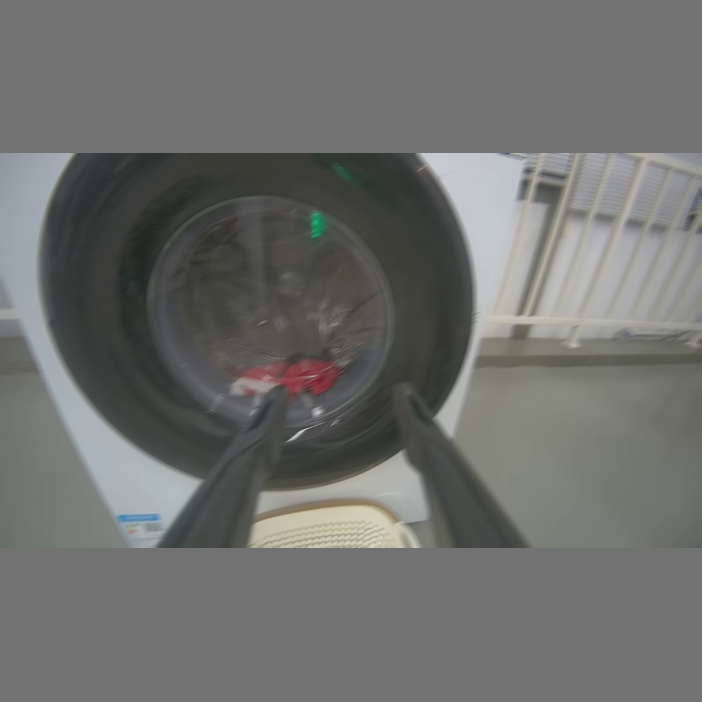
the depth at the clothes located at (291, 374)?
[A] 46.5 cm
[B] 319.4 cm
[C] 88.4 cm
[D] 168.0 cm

[A] 46.5 cm

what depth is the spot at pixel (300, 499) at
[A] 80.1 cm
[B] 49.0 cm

[B] 49.0 cm

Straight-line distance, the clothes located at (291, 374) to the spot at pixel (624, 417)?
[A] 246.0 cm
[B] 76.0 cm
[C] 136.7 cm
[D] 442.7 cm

[C] 136.7 cm

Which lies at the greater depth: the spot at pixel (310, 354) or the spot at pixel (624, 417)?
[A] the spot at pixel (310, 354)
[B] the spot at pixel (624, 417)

[B] the spot at pixel (624, 417)

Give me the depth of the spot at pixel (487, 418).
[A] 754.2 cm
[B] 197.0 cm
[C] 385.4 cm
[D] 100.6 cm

[D] 100.6 cm

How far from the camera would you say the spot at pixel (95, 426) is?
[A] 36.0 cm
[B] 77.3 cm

[A] 36.0 cm

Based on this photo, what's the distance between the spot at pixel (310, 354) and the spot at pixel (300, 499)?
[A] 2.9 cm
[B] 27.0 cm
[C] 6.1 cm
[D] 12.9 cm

[B] 27.0 cm

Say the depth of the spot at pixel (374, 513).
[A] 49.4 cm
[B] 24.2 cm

[A] 49.4 cm

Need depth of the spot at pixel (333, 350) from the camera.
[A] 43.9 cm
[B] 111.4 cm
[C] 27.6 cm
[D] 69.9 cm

[A] 43.9 cm

